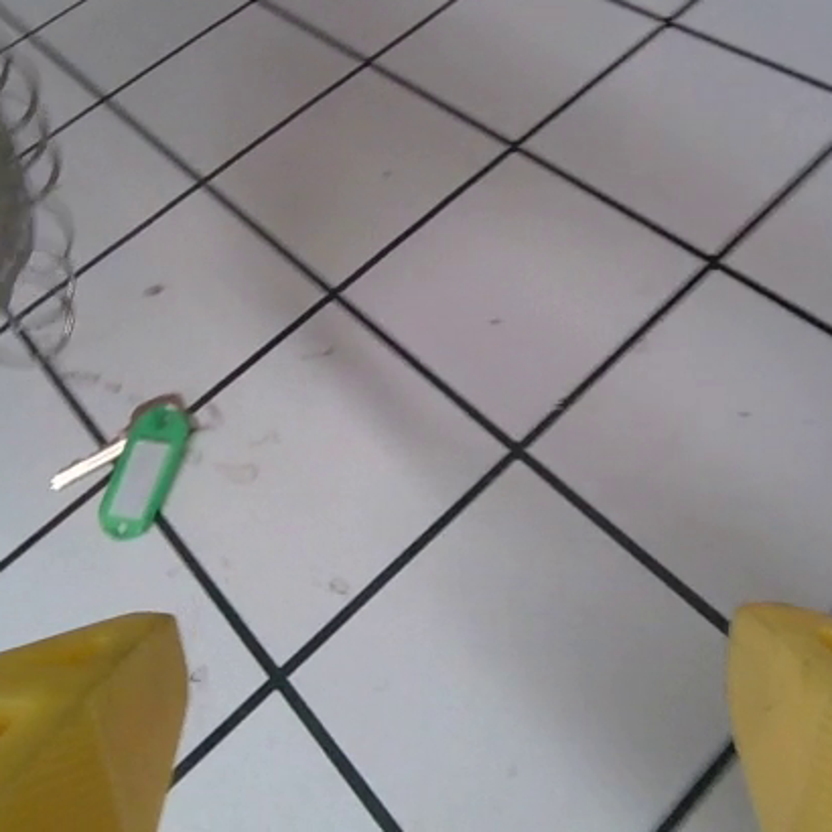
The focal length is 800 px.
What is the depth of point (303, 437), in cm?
27.8
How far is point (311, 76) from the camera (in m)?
0.391
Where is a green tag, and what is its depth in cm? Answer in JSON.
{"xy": [149, 463], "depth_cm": 28.1}
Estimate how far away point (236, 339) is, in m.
0.307
